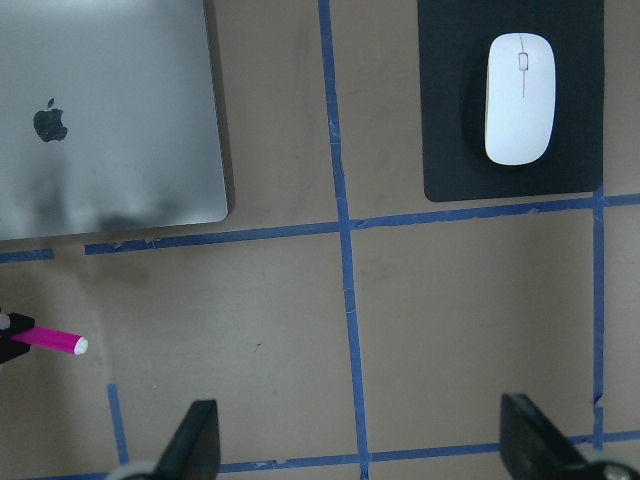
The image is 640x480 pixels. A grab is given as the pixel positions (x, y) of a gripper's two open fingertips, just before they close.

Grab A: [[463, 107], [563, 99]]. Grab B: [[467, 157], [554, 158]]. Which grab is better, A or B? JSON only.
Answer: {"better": "A", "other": "off_balance"}

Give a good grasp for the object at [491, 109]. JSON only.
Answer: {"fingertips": [[469, 101], [558, 100]]}

